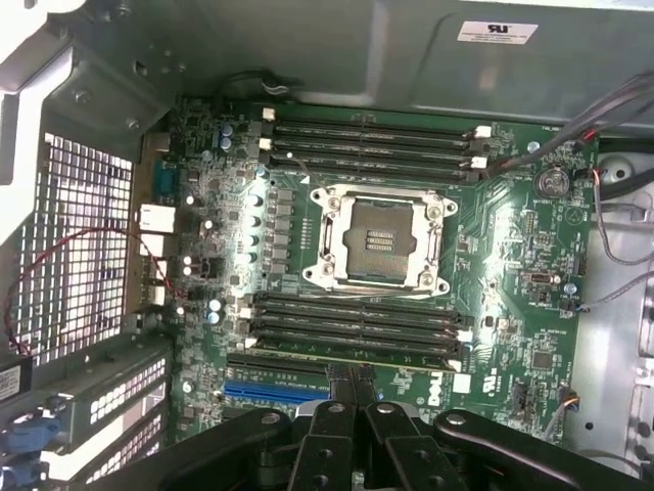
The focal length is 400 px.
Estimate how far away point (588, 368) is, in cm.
28.6
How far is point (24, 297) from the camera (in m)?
0.181
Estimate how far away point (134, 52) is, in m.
0.197
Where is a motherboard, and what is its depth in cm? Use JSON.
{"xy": [339, 235], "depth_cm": 28.2}
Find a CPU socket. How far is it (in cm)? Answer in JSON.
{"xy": [380, 232], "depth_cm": 28.3}
